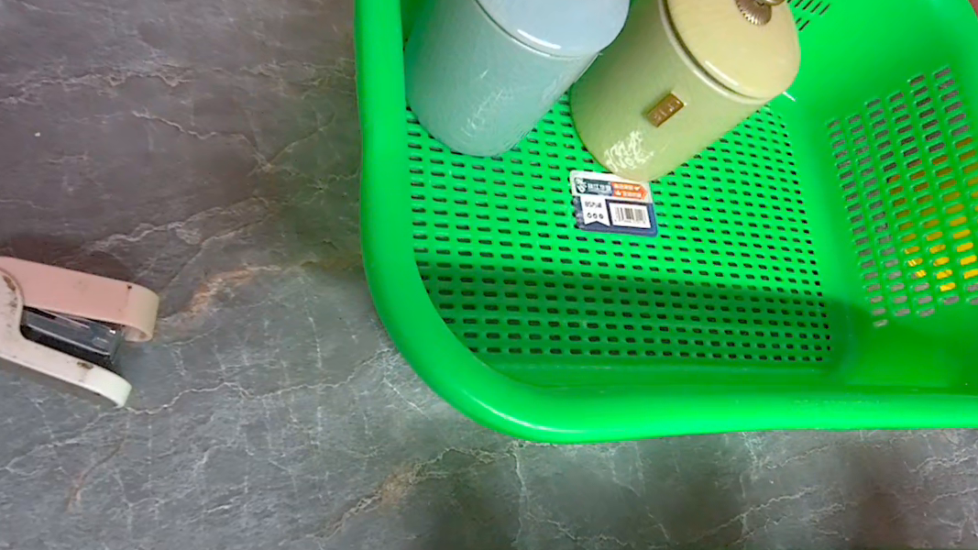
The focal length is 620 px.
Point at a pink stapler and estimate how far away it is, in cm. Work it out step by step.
Position in the image: (46, 319)
Edges: (23, 368), (59, 267)
Span in pixels = sqrt((59 - 23)**2 + (368 - 267)**2) = 107 px
Real span ~ 3.6 cm
Distance = focal length * real span / span in pixels = 620 * 3.6 / 107 = 20.9 cm
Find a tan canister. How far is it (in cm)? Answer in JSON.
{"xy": [700, 60], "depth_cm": 27.6}
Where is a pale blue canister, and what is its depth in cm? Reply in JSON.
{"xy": [529, 2], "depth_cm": 24.3}
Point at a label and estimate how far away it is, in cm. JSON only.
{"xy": [614, 204], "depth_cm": 35.2}
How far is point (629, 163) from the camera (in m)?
0.345
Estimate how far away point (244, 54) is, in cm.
29.8
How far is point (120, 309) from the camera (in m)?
0.229
